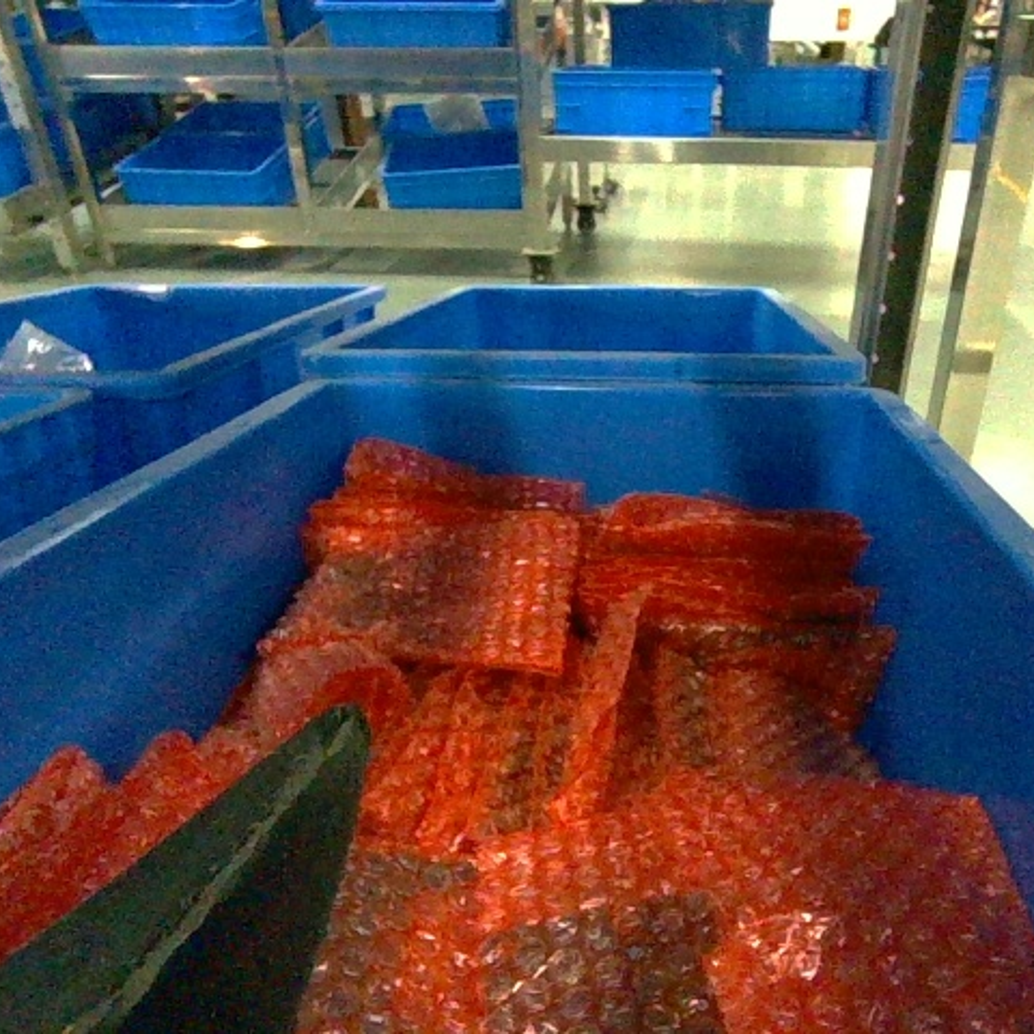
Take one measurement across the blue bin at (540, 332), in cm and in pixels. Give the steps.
Physical size ≈ 35.3 cm
Edge pixels: (356, 329), (837, 337)
Size in the image = √((837 - 356)² + (337 - 329)²) = 481 px
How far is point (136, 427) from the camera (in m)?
0.542
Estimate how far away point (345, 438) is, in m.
0.525
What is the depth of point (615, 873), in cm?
24.8
